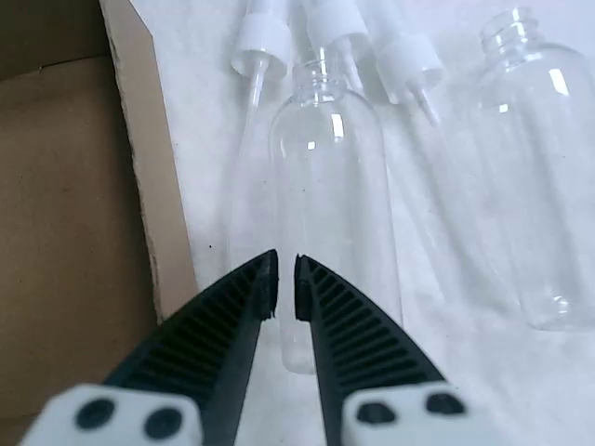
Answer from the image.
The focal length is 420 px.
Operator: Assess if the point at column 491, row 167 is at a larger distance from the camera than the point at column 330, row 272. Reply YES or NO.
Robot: YES
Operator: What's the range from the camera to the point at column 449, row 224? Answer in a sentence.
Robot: The camera is 17.3cm from the point at column 449, row 224.
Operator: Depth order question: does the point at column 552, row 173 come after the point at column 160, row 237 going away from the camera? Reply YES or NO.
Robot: YES
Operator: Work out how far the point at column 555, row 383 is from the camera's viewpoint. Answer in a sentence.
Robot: I'd say 16.2cm.
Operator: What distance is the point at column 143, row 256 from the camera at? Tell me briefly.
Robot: 17.8cm from the camera.
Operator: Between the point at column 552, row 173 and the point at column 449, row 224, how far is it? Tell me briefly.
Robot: Somewhere around 4.7cm.
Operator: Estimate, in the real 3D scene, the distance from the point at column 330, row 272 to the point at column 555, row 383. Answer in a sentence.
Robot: I'd say 10.6cm.
